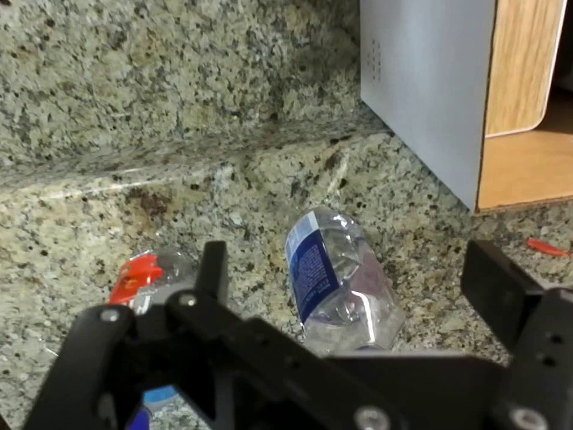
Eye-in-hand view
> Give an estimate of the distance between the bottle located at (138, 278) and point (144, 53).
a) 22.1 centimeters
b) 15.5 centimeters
a
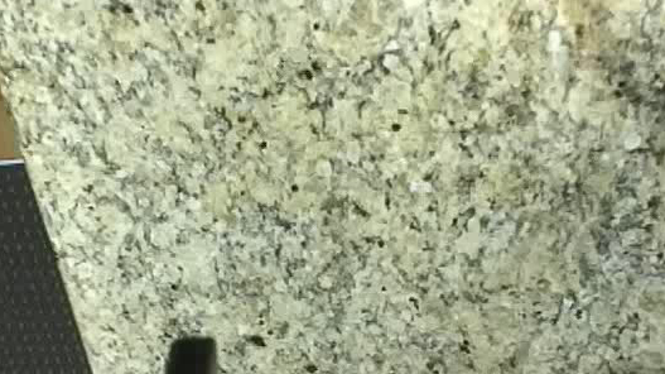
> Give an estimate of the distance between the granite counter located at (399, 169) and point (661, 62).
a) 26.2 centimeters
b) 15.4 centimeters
b
